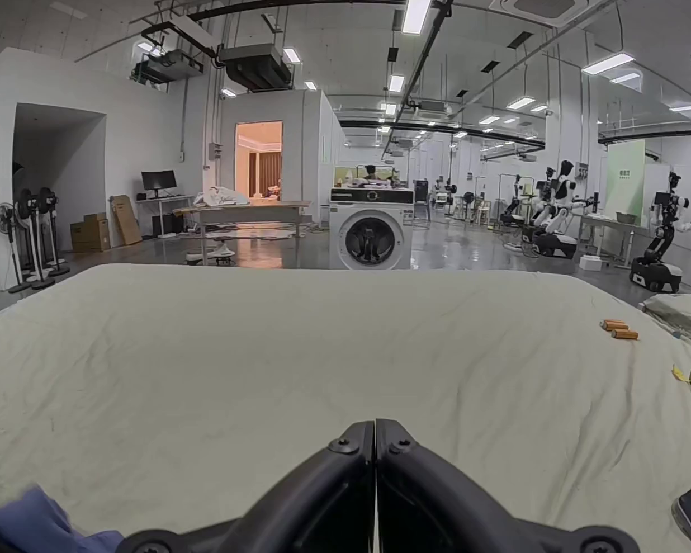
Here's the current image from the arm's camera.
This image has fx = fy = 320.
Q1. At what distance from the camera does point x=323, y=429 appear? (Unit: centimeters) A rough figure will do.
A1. ~36 centimeters

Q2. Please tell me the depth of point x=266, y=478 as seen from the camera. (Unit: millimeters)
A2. ~283 millimeters

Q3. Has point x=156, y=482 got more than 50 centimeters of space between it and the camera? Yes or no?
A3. no

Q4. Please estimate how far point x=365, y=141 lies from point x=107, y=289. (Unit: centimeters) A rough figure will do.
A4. ~811 centimeters

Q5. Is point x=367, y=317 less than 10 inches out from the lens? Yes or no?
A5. no

